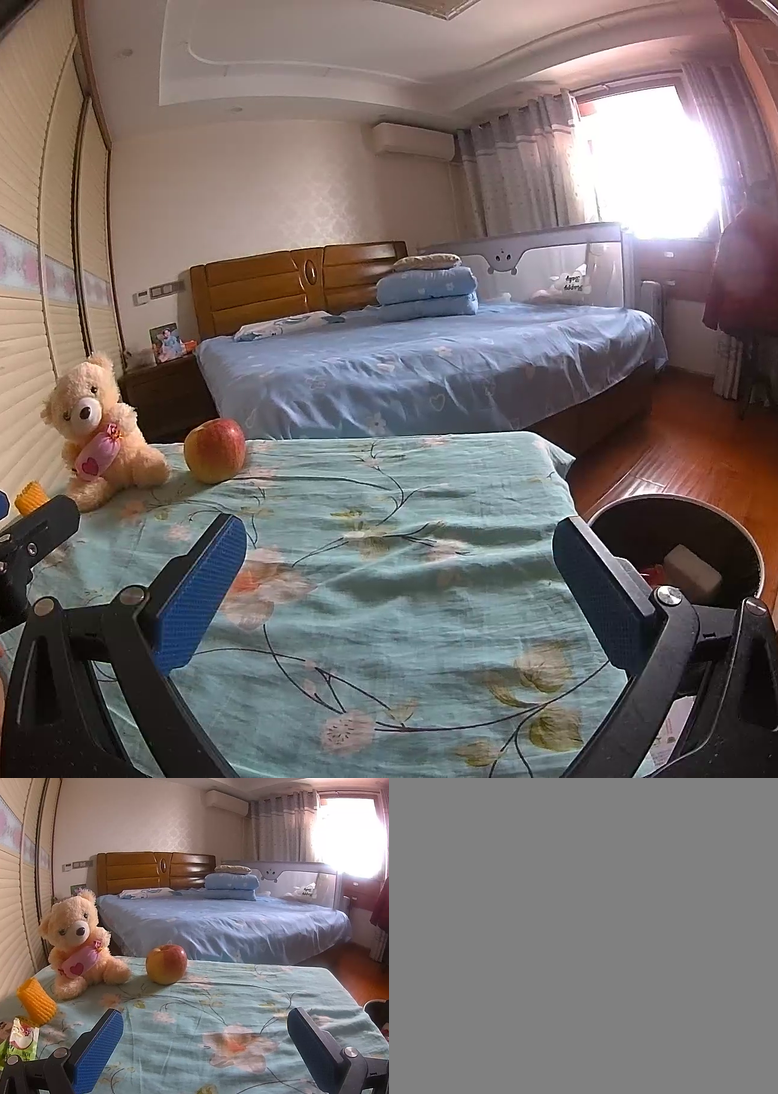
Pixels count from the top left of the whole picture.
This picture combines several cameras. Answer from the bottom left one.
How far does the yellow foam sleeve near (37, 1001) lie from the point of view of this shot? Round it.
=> 26 cm
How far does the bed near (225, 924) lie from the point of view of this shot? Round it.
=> 74 cm
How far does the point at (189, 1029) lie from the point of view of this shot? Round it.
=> 29 cm
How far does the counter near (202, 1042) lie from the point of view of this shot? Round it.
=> 27 cm
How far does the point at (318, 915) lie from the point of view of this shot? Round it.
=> 118 cm
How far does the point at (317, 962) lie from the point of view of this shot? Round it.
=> 117 cm
